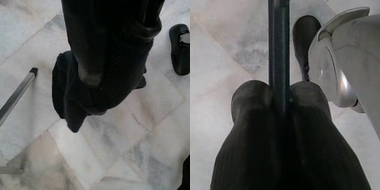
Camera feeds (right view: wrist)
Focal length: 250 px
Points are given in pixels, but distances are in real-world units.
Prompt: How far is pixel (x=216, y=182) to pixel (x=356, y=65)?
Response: It comes to 16.3 cm.

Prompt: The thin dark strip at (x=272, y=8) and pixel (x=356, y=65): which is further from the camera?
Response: The more distant is pixel (x=356, y=65).

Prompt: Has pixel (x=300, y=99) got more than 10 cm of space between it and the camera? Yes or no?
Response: no

